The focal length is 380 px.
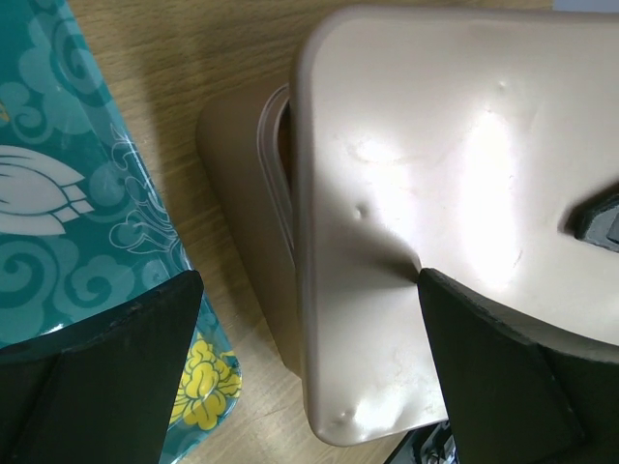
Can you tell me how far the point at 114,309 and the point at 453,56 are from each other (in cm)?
13.1

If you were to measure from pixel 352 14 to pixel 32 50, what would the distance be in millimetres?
108

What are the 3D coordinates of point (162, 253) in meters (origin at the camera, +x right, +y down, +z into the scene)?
(-0.067, 0.008, 0.168)

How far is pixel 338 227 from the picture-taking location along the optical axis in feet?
0.434

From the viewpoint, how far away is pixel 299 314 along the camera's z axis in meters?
0.146

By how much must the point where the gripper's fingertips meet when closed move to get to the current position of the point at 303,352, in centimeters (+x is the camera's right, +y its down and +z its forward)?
(-0.2, 2.9, 0.1)

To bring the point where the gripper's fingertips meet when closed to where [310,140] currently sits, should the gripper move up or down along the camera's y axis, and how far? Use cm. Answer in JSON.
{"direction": "up", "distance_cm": 4.8}

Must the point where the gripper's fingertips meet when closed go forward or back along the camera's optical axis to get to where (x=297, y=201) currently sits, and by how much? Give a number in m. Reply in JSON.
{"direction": "back", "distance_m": 0.021}

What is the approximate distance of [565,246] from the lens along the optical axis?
0.568 ft

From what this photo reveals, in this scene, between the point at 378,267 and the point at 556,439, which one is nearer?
the point at 556,439

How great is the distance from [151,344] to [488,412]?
0.295ft

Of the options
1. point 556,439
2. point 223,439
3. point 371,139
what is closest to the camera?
point 556,439

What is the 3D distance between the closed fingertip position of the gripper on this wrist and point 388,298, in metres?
0.033

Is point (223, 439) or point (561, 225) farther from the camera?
point (223, 439)

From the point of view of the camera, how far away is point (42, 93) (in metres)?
0.131

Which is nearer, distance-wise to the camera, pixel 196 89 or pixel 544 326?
pixel 544 326

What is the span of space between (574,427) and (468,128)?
0.103m

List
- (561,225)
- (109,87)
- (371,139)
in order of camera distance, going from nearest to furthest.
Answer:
(371,139)
(109,87)
(561,225)

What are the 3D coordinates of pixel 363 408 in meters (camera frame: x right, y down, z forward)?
(0.022, 0.076, 0.164)

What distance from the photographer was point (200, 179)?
180mm

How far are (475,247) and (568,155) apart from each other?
5.5cm

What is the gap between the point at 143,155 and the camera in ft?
0.527

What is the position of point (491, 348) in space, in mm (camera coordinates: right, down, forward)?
(43, 27, 90)

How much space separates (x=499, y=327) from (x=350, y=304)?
0.064m

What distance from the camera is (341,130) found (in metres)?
0.122

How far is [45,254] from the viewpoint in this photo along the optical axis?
140 millimetres

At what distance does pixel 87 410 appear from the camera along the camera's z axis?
0.248ft
